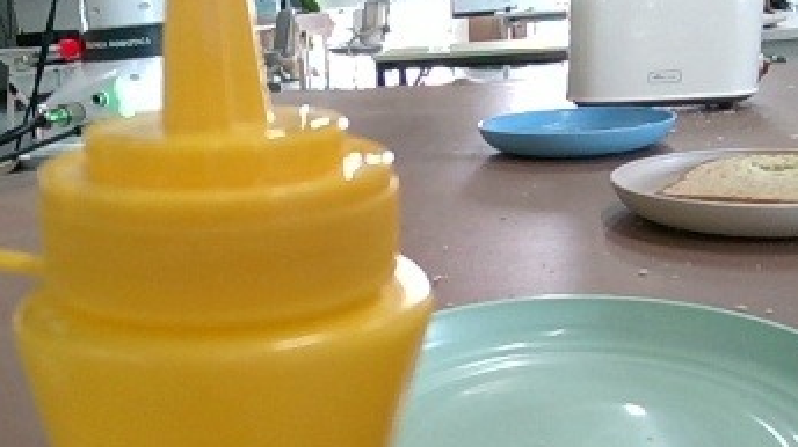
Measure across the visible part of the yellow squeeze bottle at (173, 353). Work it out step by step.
Real span ≈ 3.6 cm
Opposite edges: (18, 314), (396, 409)
Span in the image = √((396 − 18)² + (409 − 314)²) = 390 px
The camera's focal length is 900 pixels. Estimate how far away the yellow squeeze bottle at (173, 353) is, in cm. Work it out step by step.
Depth = focal length × real span / span in the image = 900 × 3.6 / 390 = 8.3 cm
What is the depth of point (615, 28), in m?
1.089
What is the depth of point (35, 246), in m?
0.679
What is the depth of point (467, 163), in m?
0.884
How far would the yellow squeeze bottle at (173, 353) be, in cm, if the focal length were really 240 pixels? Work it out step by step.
Depth = focal length × real span / span in the image = 240 × 3.6 / 390 = 2.2 cm
